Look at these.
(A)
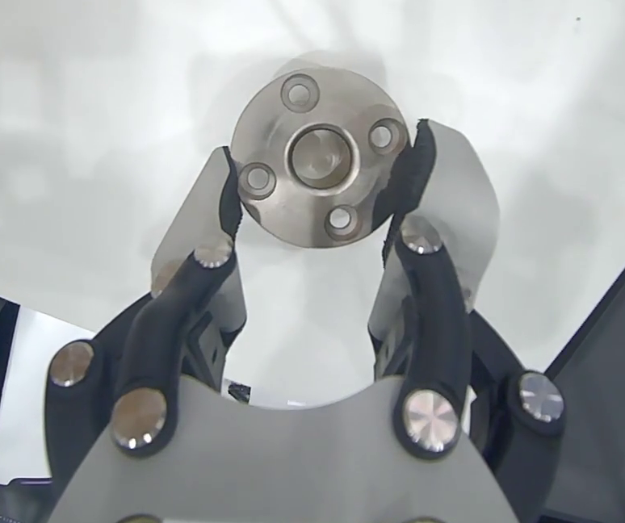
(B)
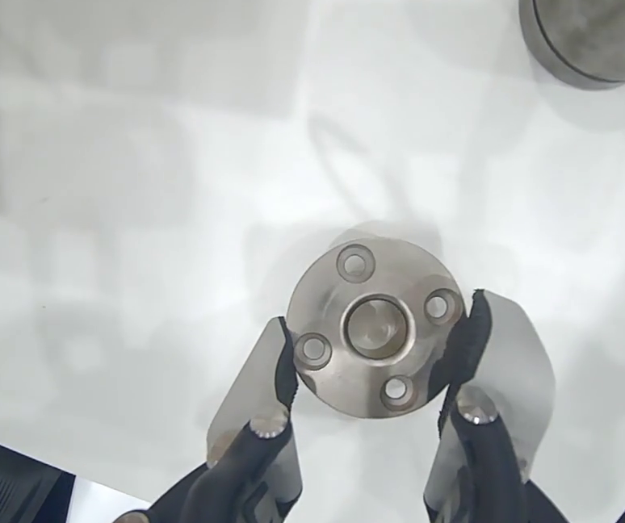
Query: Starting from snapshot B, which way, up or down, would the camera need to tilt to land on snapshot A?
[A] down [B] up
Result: A
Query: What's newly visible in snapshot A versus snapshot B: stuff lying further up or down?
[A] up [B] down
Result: B
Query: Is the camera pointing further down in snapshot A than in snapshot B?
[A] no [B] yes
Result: B
